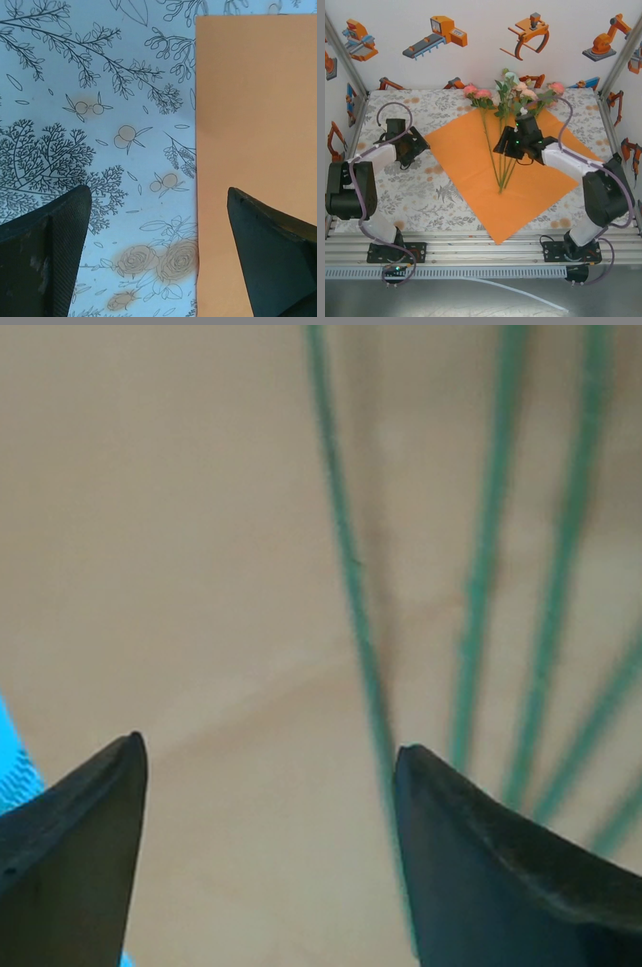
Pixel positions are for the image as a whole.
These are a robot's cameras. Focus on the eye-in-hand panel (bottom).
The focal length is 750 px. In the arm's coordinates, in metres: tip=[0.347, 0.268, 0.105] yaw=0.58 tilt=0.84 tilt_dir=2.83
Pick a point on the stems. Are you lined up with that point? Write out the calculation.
Stems: at (486, 551)
Spot straight below the gripper: (444, 666)
Error right in the picture ≈ 0.009 m
Error up in the picture ≈ 0.034 m
Picture right, in the arm's axes = (cos(yaw), sin(yaw)) = (cos(0.58), sin(0.58)) = (0.836, 0.548)
Picture up, in the arm's axes = (-sin(yaw), cos(yaw)) = (-0.548, 0.836)
Move = error right × picture right + error up × picture up = 0.009 × (0.836, 0.548) + 0.034 × (-0.548, 0.836) = (-0.011, 0.033) m
New position = tip + move = (0.347, 0.268) + (-0.011, 0.033) = (0.336, 0.301) m
Length of the move = √((-0.011)² + 0.033²) = 0.035 m
Lined up (within 0.02 m)? 0.035 ≥ 0.02, so no
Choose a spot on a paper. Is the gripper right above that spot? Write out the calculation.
Paper: at (139, 494)
Spot straight below the gripper: (444, 666)
Error right in the picture ≈ -0.115 m
Error up in the picture ≈ 0.047 m
Picture right, in the arm's axes = (cos(yaw), sin(yaw)) = (cos(0.58), sin(0.58)) = (0.836, 0.548)
Picture up, in the arm's axes = (-sin(yaw), cos(yaw)) = (-0.548, 0.836)
Move = error right × picture right + error up × picture up = -0.115 × (0.836, 0.548) + 0.047 × (-0.548, 0.836) = (-0.122, -0.024) m
New position = tip + move = (0.347, 0.268) + (-0.122, -0.024) = (0.225, 0.244) m
Length of the move = √((-0.122)² + (-0.024)²) = 0.124 m
Lined up (within 0.02 m)? 0.124 ≥ 0.02, so no
